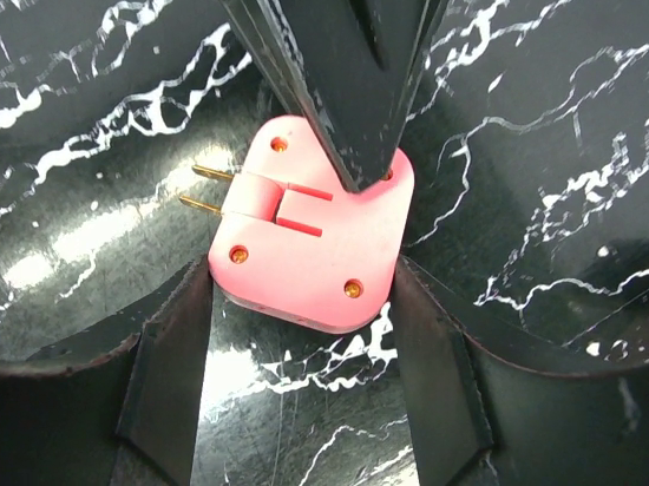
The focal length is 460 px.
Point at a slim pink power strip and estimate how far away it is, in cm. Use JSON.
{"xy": [305, 250], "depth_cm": 13.8}
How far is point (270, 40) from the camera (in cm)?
10.4
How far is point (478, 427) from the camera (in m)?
0.071
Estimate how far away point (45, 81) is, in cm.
23.5
